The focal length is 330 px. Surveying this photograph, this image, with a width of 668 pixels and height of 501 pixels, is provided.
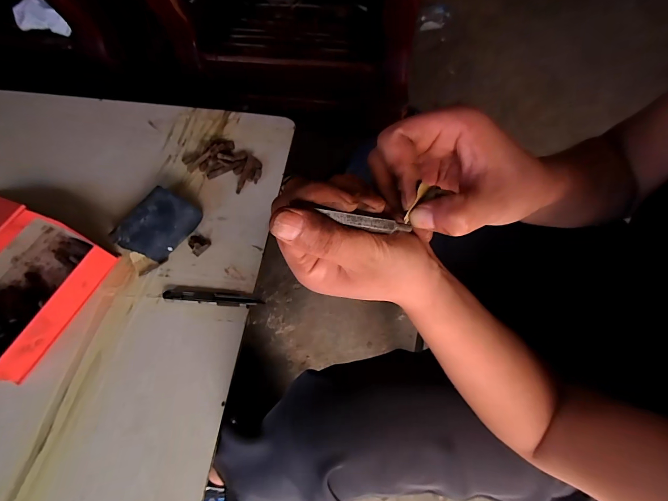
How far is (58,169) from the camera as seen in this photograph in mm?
604

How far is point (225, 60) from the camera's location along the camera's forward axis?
94.1cm

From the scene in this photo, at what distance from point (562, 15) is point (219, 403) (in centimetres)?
207.6

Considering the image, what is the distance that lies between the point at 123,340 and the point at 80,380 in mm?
70

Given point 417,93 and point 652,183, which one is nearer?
point 652,183

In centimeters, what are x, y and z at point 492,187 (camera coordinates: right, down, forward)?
(8.9, -3.5, 18.6)

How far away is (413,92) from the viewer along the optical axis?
4.002 feet

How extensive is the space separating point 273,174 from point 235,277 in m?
0.202

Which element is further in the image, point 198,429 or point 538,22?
point 538,22

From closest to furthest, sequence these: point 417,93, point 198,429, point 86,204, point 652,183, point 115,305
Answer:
1. point 652,183
2. point 198,429
3. point 115,305
4. point 86,204
5. point 417,93

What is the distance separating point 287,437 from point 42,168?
0.671 meters

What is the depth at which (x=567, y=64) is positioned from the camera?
4.393 feet

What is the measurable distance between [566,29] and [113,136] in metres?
1.852

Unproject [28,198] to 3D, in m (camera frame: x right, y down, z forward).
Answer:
(-0.538, -0.092, 0.583)

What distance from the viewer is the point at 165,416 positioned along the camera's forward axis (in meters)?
0.423

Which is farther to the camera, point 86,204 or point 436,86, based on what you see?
point 436,86

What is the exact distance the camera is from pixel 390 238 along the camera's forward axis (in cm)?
18.9

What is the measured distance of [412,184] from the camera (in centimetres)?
18.6

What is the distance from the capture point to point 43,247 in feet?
1.731

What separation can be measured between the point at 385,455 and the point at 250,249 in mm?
356

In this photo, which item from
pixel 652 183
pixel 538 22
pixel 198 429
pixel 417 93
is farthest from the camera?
pixel 538 22

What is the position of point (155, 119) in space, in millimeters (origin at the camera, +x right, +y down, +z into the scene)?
(-345, -254, 641)

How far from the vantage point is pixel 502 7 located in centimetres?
147.6
